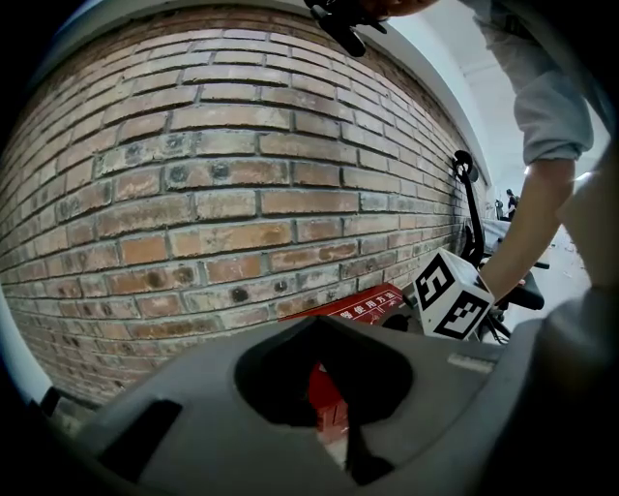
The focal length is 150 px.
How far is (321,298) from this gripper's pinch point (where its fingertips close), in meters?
0.27

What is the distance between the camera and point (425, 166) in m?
0.47

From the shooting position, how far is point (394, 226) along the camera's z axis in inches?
17.13

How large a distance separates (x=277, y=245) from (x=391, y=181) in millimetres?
387

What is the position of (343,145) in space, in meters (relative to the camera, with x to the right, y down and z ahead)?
(0.077, -0.243, 0.308)

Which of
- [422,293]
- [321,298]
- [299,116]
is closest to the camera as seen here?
[422,293]

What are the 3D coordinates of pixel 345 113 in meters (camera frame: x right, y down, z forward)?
(0.086, -0.339, 0.293)

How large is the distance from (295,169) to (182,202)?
22.3 centimetres

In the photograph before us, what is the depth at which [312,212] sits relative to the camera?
1.015 ft

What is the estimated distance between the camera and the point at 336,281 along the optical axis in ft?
1.22

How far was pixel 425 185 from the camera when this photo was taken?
490 millimetres

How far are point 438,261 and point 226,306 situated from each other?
0.36 meters

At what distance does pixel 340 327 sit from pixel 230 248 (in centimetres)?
24.2

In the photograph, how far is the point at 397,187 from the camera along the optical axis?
0.41m

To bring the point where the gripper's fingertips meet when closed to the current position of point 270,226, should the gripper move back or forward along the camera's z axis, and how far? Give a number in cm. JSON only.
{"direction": "forward", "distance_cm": 16.6}

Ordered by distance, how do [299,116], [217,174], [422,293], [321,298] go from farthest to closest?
[321,298] > [299,116] > [217,174] > [422,293]

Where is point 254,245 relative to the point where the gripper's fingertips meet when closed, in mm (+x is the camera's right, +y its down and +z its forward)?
(-118, -54, 161)

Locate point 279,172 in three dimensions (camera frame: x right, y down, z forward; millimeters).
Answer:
(-64, -143, 263)

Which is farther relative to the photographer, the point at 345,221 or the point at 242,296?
the point at 345,221

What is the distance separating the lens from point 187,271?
0.730 ft

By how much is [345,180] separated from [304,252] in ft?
0.65

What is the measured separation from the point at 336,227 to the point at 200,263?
296 mm

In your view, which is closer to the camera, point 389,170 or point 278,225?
point 278,225

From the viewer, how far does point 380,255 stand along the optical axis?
1.410 ft

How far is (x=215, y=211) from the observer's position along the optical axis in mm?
229

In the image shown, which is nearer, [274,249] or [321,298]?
[274,249]

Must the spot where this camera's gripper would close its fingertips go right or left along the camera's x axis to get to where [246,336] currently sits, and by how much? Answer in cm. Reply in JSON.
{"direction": "left", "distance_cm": 4.4}
